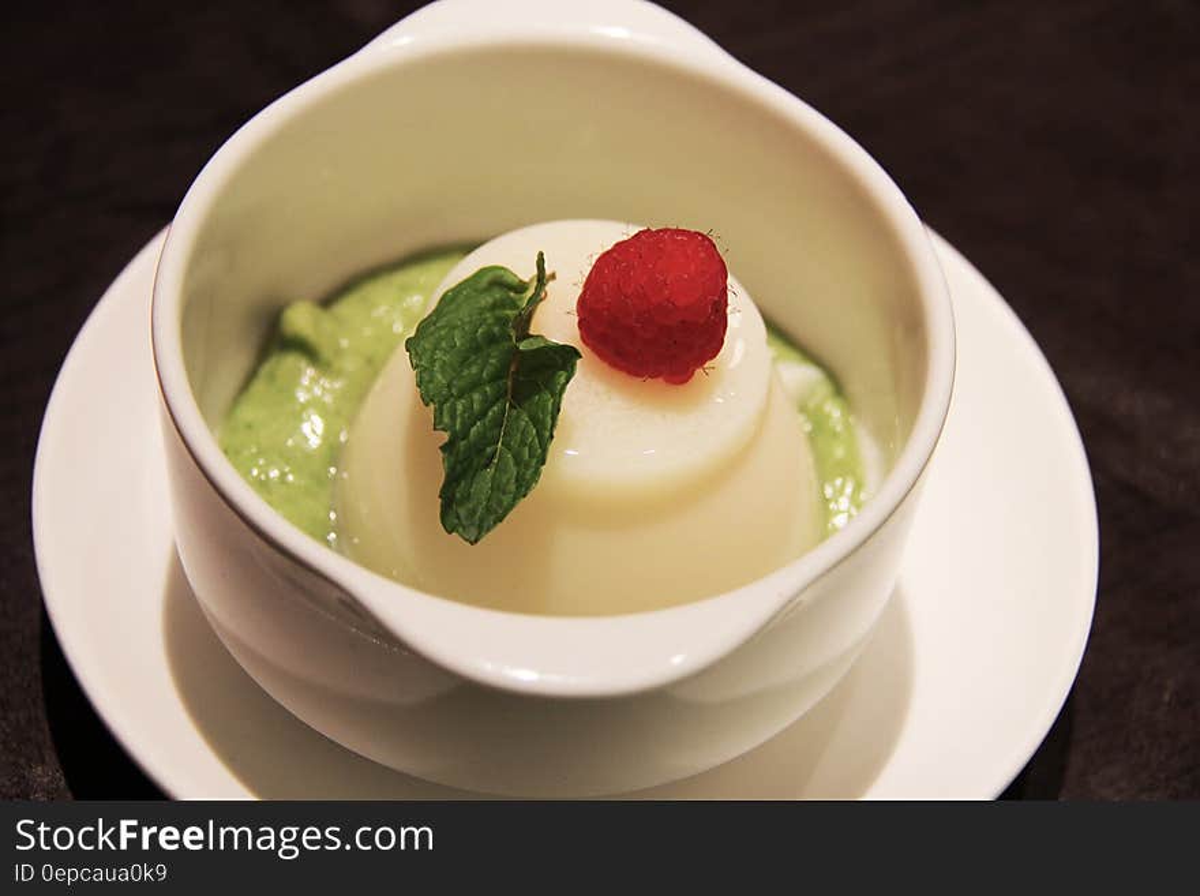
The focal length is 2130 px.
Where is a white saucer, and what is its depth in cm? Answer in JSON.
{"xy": [859, 742], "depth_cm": 30.8}
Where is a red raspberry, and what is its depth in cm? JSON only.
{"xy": [656, 304], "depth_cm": 29.8}
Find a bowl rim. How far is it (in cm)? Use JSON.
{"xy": [559, 637], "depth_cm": 25.4}
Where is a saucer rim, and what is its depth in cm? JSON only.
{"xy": [171, 784], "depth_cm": 28.5}
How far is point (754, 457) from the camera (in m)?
0.320
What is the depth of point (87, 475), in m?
0.321
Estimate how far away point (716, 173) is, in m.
0.338
